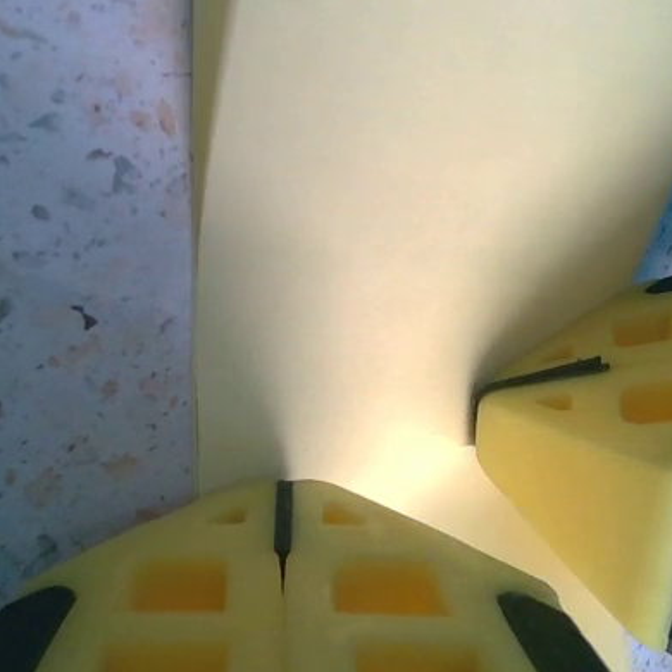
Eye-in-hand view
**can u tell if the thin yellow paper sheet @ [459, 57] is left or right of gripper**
Confirmed: right.

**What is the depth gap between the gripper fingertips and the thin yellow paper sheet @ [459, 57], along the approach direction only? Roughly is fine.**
Looks like 3 centimetres.

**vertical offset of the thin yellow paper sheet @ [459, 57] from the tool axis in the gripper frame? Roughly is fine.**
It's 6 centimetres up.

